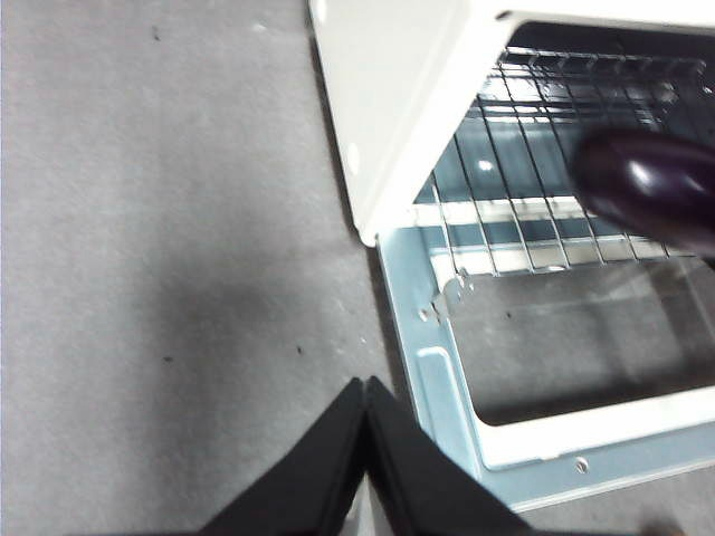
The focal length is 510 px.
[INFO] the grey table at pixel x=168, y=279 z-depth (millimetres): 306
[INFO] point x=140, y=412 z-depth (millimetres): 272
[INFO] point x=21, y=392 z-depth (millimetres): 263
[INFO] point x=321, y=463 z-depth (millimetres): 83
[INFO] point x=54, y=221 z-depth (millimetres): 306
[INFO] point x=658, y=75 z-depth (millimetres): 428
